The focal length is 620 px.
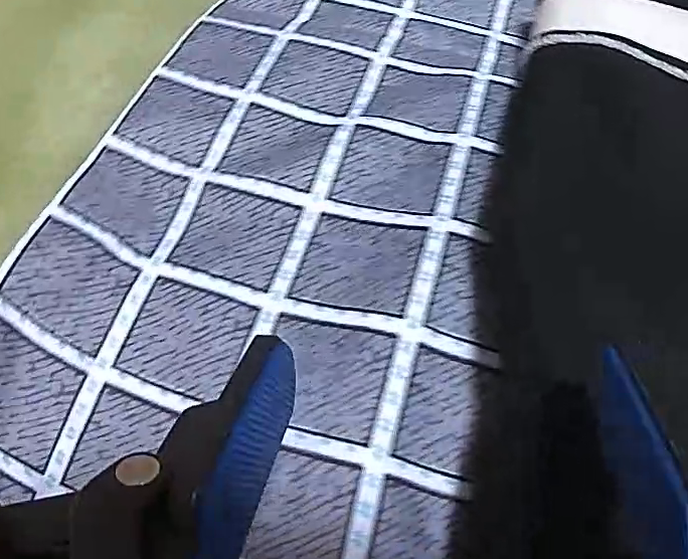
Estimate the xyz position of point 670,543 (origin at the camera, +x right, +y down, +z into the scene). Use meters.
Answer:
(0.042, 0.038, 0.071)

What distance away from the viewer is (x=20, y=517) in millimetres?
78

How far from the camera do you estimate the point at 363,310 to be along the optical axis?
0.602 ft

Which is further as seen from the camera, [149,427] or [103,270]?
[103,270]

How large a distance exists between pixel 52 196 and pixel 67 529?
0.15 metres

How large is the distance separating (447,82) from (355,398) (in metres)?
0.13

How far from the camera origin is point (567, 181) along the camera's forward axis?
0.18m

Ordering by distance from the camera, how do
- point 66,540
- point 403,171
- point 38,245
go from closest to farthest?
point 66,540
point 38,245
point 403,171

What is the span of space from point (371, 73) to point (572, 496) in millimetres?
172

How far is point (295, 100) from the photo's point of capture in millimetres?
227

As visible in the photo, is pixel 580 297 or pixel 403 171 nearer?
pixel 580 297

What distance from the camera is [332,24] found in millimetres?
249

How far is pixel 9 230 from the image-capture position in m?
0.19

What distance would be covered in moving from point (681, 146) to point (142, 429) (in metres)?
0.19

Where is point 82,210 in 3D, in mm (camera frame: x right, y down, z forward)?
(-88, -20, 194)

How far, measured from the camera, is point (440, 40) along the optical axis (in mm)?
245

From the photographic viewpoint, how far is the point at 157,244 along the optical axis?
193 millimetres

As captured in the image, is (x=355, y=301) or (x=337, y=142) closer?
(x=355, y=301)

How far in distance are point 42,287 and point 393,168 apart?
0.12m

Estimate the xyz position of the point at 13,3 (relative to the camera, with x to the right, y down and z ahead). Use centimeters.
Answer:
(-17.0, -12.7, 25.4)

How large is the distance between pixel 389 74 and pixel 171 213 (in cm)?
10.1

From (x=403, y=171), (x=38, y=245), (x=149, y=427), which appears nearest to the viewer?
(x=149, y=427)

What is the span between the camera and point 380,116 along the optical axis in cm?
22.3
